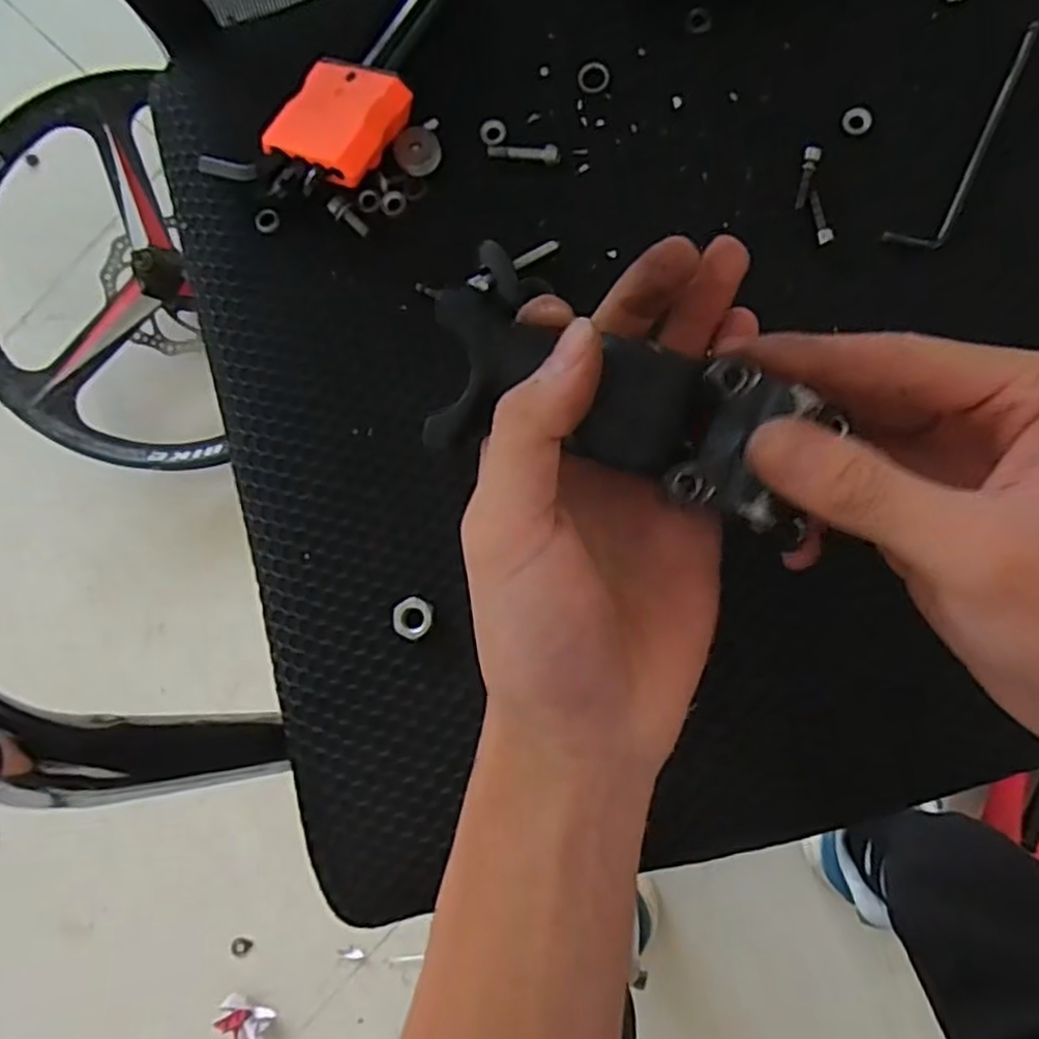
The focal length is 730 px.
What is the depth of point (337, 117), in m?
0.310
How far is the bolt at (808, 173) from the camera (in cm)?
31.5
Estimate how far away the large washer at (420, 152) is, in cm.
33.5
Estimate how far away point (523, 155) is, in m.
0.331
